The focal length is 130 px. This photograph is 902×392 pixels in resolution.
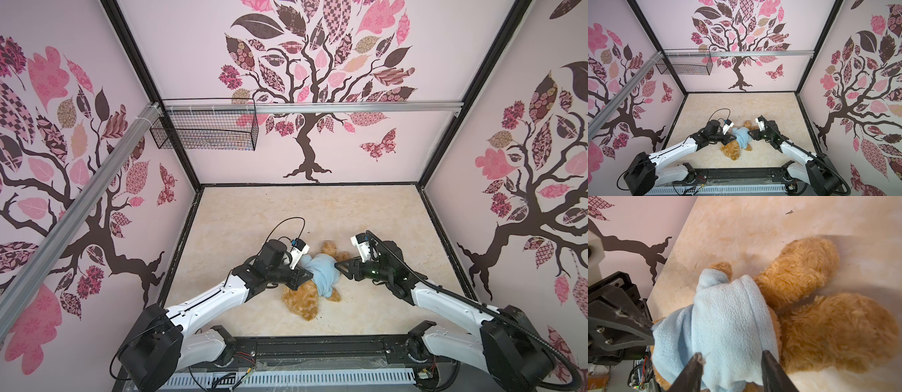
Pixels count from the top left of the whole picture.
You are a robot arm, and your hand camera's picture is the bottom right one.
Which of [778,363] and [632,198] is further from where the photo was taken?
[632,198]

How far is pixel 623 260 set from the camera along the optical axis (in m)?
0.519

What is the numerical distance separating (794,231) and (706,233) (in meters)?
0.297

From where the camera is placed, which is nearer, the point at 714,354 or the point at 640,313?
the point at 714,354

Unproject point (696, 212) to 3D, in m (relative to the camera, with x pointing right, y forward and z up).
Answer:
(-0.209, 0.527, 0.335)

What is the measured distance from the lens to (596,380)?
521 mm

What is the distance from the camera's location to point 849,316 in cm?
12.3

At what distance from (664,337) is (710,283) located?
0.230ft

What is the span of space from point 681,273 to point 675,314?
0.344 meters

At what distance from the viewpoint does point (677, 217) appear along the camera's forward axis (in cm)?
60.6

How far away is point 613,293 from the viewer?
0.140 m

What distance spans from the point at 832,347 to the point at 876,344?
28 millimetres

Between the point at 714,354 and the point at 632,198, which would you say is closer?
the point at 714,354

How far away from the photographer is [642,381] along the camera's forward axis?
1.137 feet

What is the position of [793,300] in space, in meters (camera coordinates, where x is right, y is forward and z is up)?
(0.051, 0.147, -0.006)

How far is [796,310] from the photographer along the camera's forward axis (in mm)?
151

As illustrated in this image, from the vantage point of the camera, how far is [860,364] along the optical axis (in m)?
0.122
